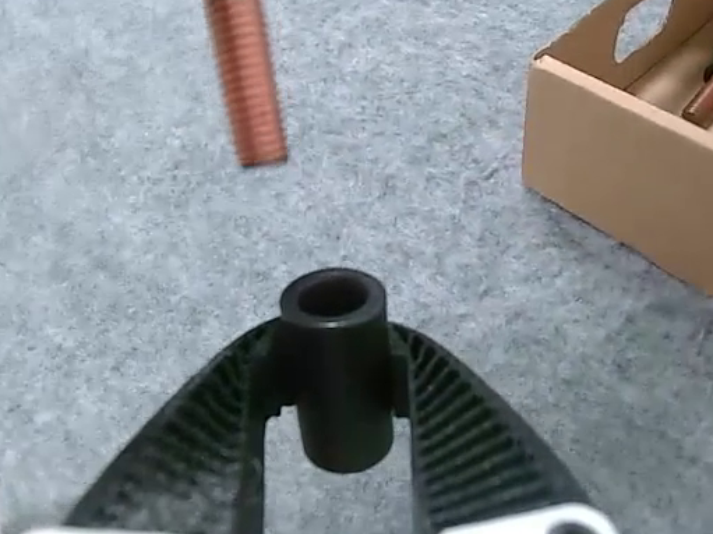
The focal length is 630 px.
(1) From where this photo was taken, how far away is the spot at pixel [452, 80], in metres?
Solution: 0.330
(2) Judging from the image, how far is the spot at pixel [516, 275] from the spot at pixel [316, 484], in metres?
Solution: 0.110
(3) what depth is the spot at pixel [370, 335] at
Use metres.
Solution: 0.117
